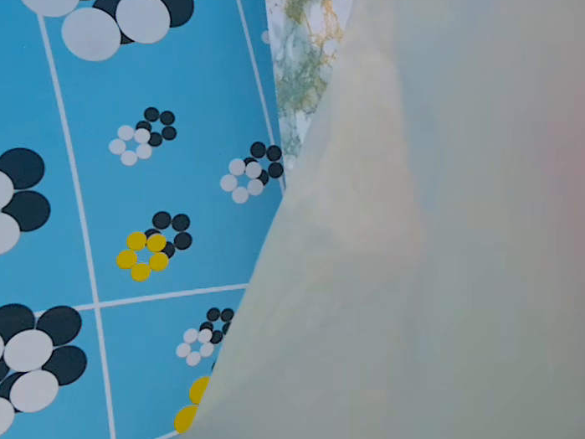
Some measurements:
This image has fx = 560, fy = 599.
- How far is point [199, 44] from where the picture was taken? Tell me briefly.
- I'd estimate 627 millimetres.
- please estimate depth for point [138, 245]
Tell me briefly.
- About 636 millimetres from the camera.
- What distance separates point [37, 306] from the camera? Tell me briefly.
- Estimated at 617 millimetres.
- How far is point [93, 268] from where the picture was taken? Tell me briefly.
- The depth is 627 millimetres.
- Checking: how far is point [74, 419] from my camera right now? Tell me briefly.
- About 642 millimetres.
